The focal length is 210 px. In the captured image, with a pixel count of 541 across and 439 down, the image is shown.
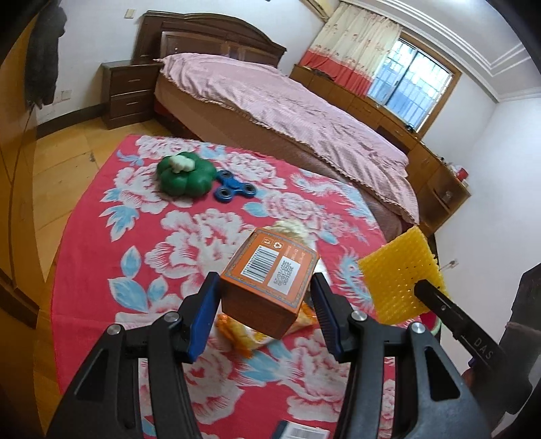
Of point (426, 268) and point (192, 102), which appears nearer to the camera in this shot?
point (426, 268)

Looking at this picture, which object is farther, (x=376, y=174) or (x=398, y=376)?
(x=376, y=174)

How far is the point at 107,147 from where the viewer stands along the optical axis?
1006mm

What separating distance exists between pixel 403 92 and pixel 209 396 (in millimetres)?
3979

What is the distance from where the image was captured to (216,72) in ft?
3.932

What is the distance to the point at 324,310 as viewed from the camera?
0.091 m

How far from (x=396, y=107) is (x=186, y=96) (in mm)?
3265

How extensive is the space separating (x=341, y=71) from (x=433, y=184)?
86.24 inches

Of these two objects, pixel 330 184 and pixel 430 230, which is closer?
pixel 330 184

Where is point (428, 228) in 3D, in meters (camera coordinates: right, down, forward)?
(1.961, 0.064, 1.997)

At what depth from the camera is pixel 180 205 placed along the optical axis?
267 mm

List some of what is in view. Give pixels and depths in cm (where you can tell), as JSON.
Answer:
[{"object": "barcode", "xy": [301, 431]}, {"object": "cream crumpled paper ball", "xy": [291, 230], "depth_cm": 22.4}, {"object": "small orange cardboard box", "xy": [269, 282], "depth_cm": 10.3}, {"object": "red floral tablecloth", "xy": [101, 253], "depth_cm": 17.5}, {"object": "blue fidget spinner", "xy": [235, 189], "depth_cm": 32.0}, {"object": "crumpled orange-yellow snack wrapper", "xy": [237, 333], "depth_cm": 16.9}]

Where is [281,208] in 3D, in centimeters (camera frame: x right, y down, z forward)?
(2.2, -2.4, 34.2)

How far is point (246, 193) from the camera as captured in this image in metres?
0.325

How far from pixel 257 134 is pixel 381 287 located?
910mm

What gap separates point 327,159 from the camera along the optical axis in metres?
0.837

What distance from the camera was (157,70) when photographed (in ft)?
3.537

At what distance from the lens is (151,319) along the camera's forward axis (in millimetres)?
161
